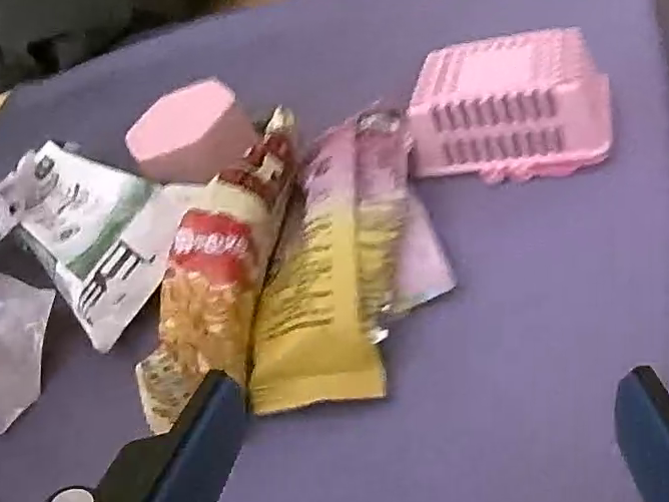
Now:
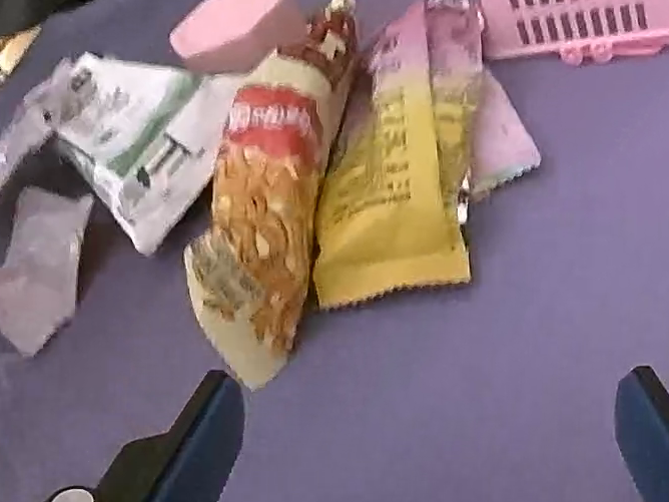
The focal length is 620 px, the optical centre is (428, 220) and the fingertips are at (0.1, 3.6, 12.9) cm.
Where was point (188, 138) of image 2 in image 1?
[141, 245]
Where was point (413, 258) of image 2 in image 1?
[334, 374]
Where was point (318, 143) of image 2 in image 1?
[255, 264]
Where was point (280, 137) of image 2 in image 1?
[219, 263]
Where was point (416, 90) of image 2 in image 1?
[342, 219]
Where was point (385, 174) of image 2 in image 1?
[311, 299]
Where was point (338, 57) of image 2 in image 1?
[274, 179]
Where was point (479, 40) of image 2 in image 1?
[405, 162]
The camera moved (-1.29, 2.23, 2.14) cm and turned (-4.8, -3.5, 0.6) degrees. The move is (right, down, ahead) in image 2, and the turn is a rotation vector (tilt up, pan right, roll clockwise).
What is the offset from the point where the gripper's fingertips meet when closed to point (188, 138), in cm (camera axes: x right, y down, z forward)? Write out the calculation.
In image 1: (141, 245)
Lens distortion: too large to triangulate
Estimated depth ≈ 22.0 cm
Right of the camera ≈ -9.0 cm
Down from the camera ≈ -3.1 cm
From the fingertips = (right, down, depth) - fingertips = (-9.0, -3.1, 22.0) - (0.1, 3.6, 12.9) = (-9.1, -6.7, 9.1) cm
Would closing now pinch that exact spot? no
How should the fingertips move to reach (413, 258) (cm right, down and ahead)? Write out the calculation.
In image 1: (334, 374)
Lens distortion: too large to triangulate
Estimated depth ≈ 17.3 cm
Right of the camera = (x - centre x) * depth / focal length = (413 - 428) * 17.3 / 620 = -0.4 cm
Down from the camera = (y - centre y) * depth / focal length = (258 - 220) * 17.3 / 620 = 1.1 cm
From the fingertips = (right, down, depth) - fingertips = (-0.4, 1.1, 17.3) - (0.1, 3.6, 12.9) = (-0.5, -2.5, 4.4) cm
Would closing now pinch that exact spot? no
